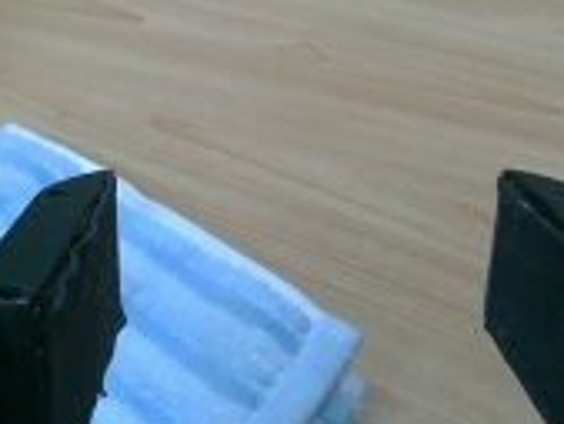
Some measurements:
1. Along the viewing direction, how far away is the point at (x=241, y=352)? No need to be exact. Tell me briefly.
The z-distance from the camera to the point at (x=241, y=352) is 189mm.
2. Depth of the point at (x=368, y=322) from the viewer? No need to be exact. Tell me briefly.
In camera coordinates, the point at (x=368, y=322) has a depth of 217mm.
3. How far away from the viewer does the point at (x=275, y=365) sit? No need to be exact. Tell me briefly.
The point at (x=275, y=365) appears at a camera distance of 185mm.
